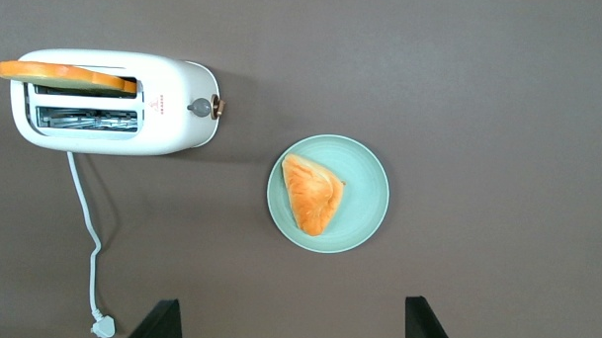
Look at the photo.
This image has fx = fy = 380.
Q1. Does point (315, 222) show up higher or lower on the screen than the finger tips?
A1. higher

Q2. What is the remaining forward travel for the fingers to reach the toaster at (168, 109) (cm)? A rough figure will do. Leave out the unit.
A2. 33

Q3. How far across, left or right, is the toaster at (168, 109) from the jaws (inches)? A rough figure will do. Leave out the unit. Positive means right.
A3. -7

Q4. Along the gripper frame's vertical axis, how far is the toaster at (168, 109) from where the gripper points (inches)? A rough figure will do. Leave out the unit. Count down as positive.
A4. -3

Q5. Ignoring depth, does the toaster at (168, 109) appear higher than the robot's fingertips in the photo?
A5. yes

